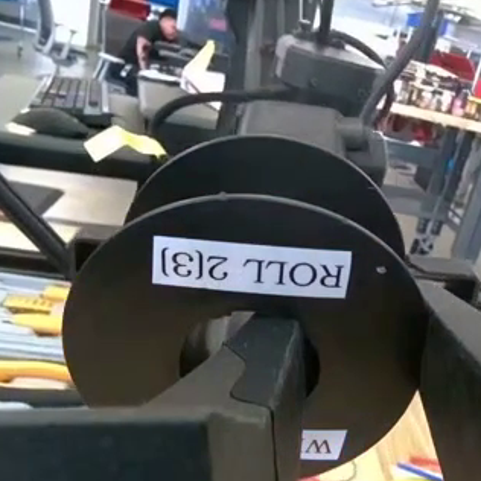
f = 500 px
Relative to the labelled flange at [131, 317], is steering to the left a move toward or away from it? Toward.
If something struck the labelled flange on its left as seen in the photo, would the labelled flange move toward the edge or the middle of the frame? The middle.
